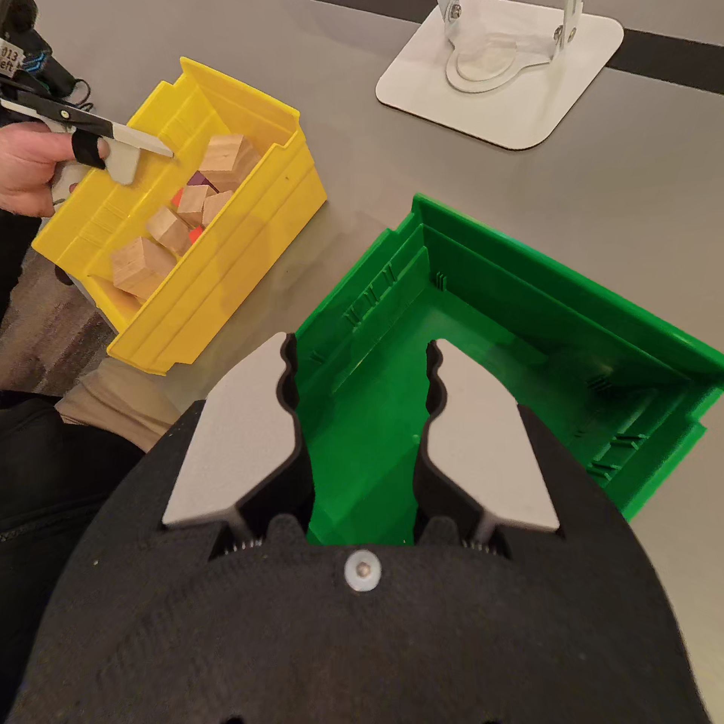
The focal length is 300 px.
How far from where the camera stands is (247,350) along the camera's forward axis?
0.36 metres

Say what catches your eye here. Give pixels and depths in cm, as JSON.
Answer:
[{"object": "floor", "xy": [51, 329], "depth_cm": 158.9}, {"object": "grey table", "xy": [391, 164], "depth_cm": 35.8}, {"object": "green box", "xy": [548, 282], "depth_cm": 19.3}]

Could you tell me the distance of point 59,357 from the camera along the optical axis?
1.52 m

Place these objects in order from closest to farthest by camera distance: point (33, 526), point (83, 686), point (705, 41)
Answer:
1. point (83, 686)
2. point (33, 526)
3. point (705, 41)

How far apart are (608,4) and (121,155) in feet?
1.82

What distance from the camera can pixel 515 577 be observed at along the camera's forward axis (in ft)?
0.16

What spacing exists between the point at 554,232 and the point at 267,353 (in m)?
0.30

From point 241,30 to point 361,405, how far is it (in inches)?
25.93

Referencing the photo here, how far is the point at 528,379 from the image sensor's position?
264mm

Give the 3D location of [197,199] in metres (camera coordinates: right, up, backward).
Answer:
(-0.205, 0.204, -0.380)

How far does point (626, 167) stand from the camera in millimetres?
282

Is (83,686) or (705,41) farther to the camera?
(705,41)

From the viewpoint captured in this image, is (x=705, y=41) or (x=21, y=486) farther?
(x=705, y=41)

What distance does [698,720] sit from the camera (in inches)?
1.55

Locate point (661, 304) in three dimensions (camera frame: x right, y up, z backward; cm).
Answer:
(24.7, 4.8, -25.0)

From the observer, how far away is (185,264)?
0.923 ft

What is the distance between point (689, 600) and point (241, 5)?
93.8cm

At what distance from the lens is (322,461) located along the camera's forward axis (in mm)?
299
